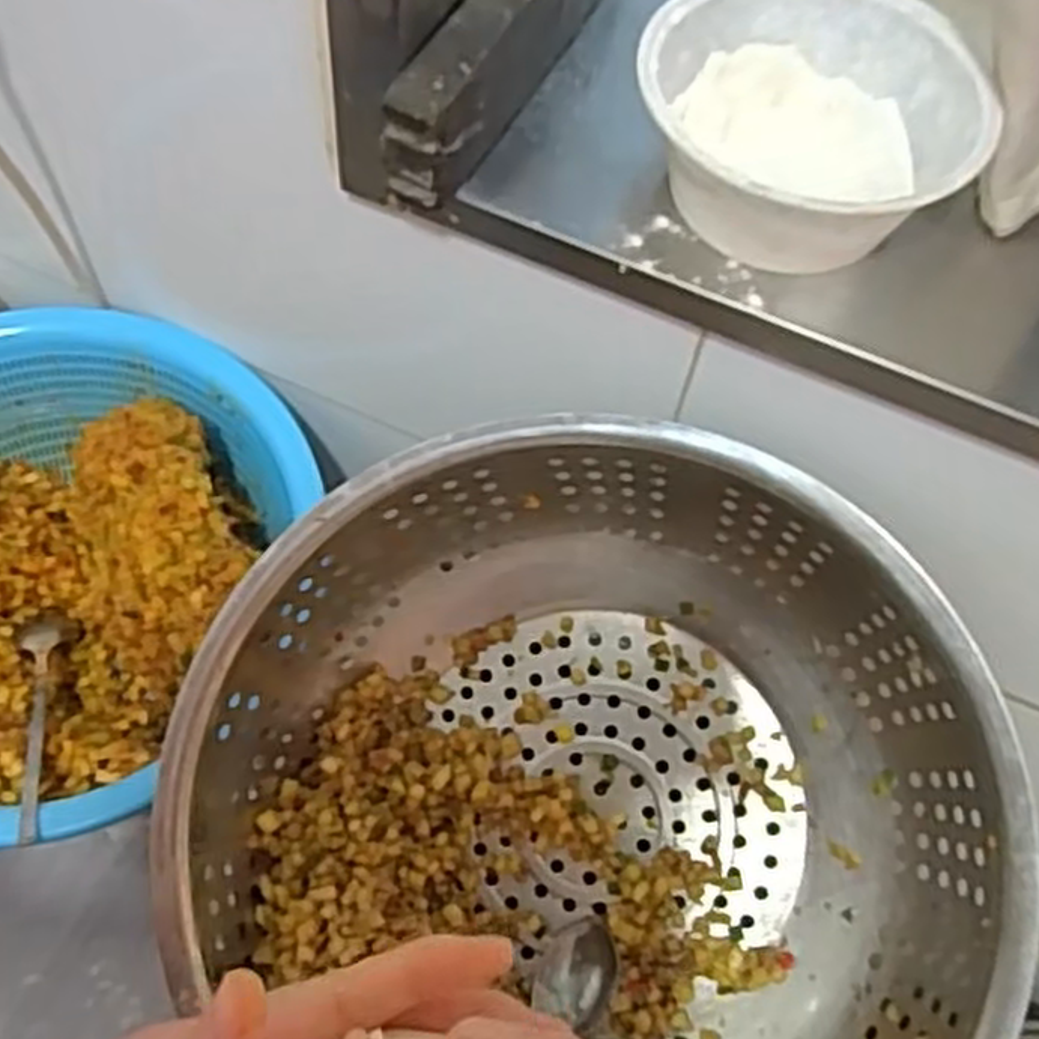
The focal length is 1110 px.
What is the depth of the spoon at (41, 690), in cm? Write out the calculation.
Edges: (45, 619), (17, 842)
True span across the view ≈ 12.8 cm
Span in pixels = √((45 − 17)² + (842 − 619)²) = 225 px
Depth = focal length × true span ÷ span in pixels = 1110 × 12.8 ÷ 225 = 63.1 cm
